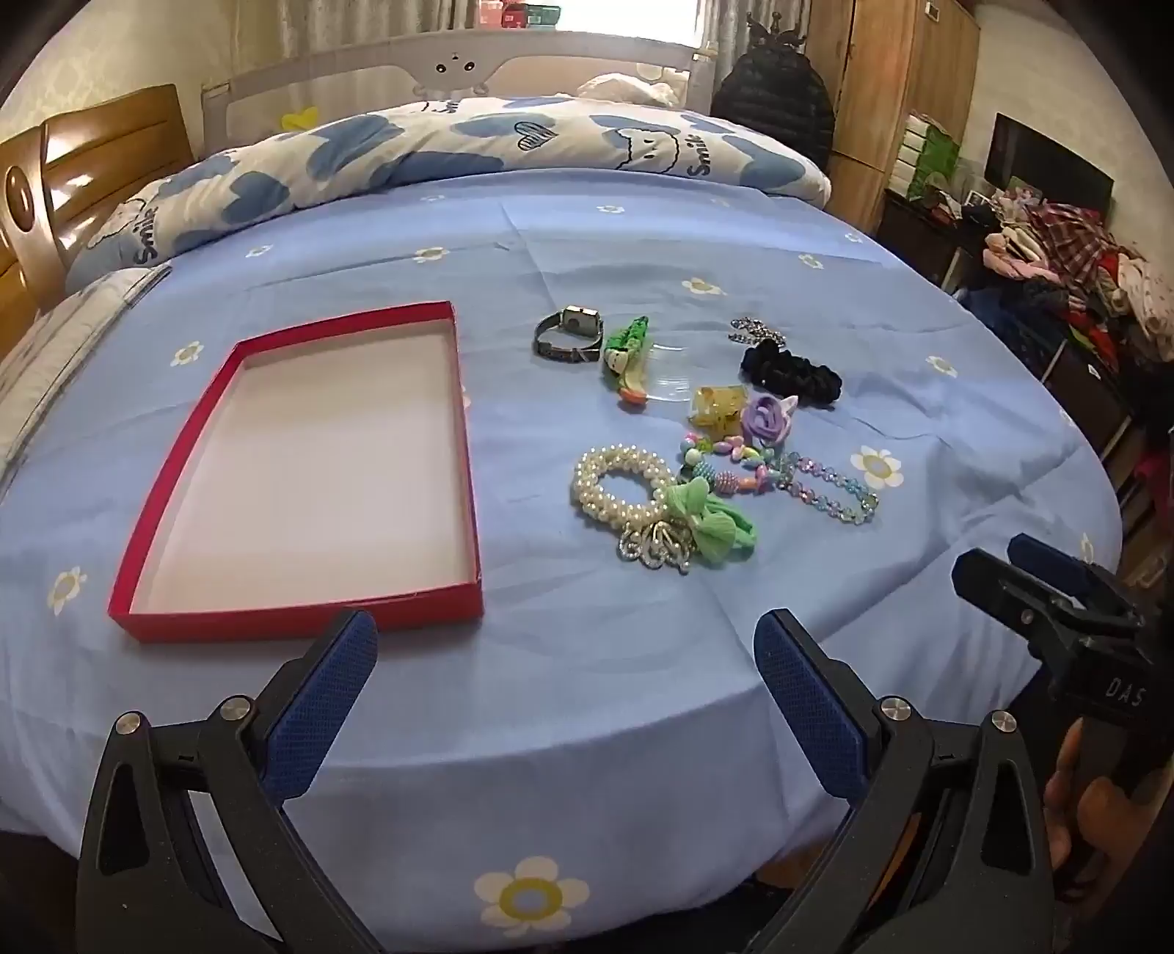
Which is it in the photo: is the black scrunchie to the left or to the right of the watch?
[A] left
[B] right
[B] right
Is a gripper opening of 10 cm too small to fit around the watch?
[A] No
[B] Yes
[A] No
